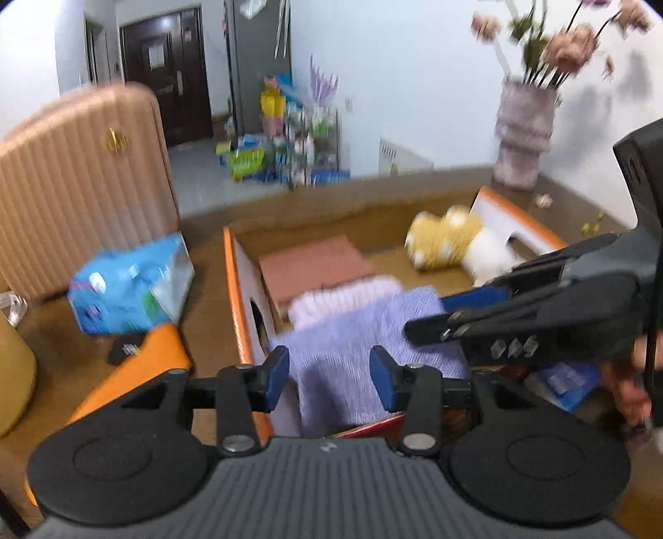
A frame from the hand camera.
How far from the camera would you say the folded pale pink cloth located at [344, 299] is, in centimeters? It's about 25.7 cm away.
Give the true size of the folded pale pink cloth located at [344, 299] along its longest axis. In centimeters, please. Probably 10.0 cm.
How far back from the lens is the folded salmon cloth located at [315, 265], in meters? About 0.310 m from the camera.
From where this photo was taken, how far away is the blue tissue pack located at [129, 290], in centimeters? Around 26.2 cm.
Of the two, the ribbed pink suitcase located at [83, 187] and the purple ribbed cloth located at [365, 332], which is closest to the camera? The purple ribbed cloth is nearer.
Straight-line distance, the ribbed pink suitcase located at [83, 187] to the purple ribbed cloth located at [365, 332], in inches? Looks like 13.9 in.
